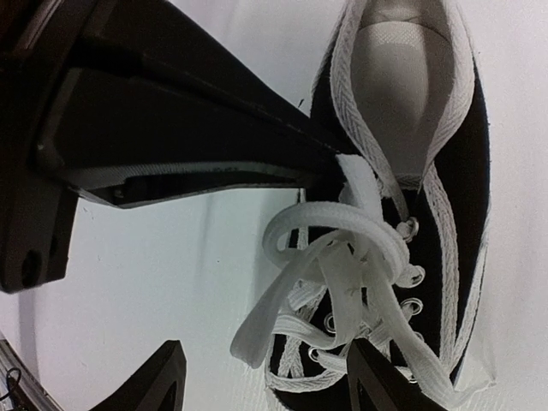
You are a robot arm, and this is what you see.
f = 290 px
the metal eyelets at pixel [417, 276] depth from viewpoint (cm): 8
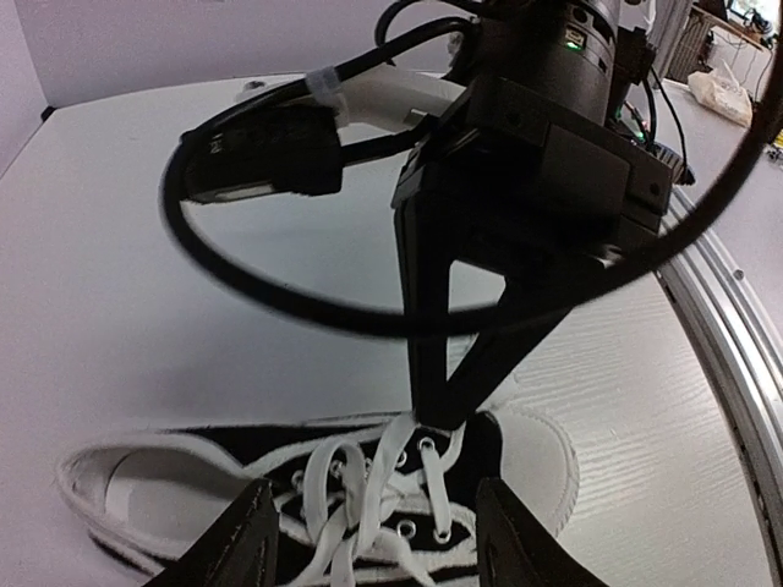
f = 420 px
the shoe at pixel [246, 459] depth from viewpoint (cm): 14
